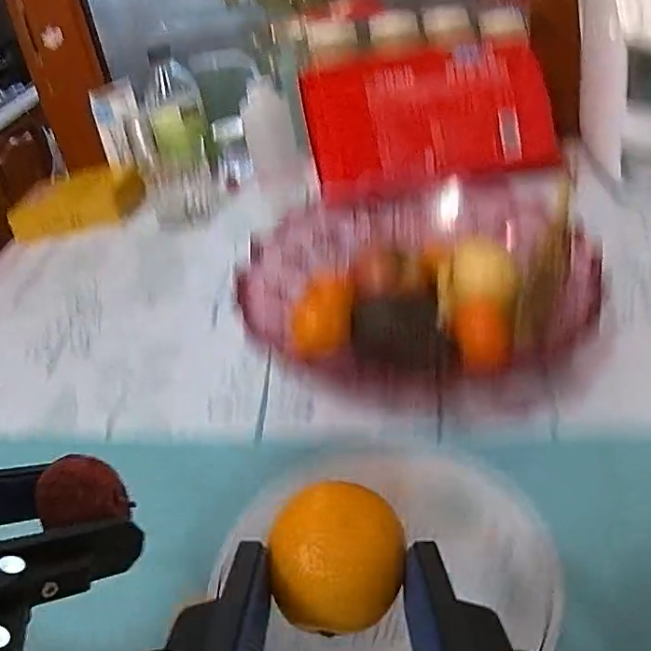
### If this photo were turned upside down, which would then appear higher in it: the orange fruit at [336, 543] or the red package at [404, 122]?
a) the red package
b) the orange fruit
b) the orange fruit

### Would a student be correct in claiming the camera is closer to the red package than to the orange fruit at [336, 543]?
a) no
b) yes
a) no

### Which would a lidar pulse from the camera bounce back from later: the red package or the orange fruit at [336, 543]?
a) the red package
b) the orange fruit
a) the red package

